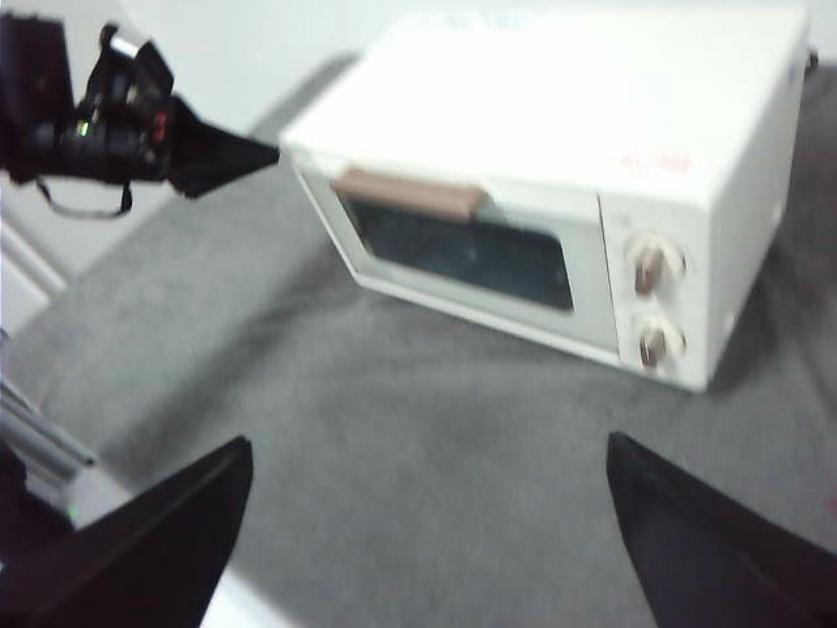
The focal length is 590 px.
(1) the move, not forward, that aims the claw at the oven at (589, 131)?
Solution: Getting the TCP in line with the oven takes 4.1 inches to the right and 1.7 inches up.
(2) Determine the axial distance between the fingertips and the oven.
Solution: The along-axis distance from the fingertips to the oven works out to 11.9 inches.
